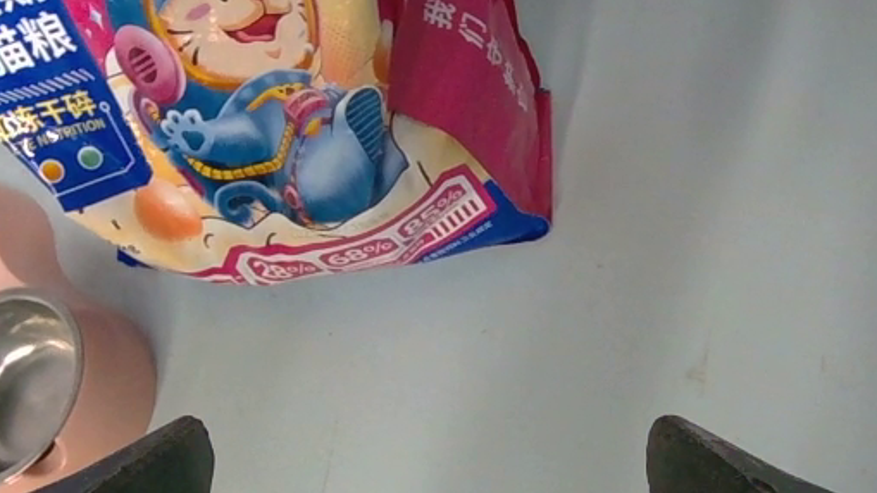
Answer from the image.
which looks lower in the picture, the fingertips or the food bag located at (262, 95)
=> the fingertips
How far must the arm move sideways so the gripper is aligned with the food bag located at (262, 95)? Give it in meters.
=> left 0.076 meters
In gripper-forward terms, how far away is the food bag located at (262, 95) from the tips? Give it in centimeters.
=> 22.4 centimeters
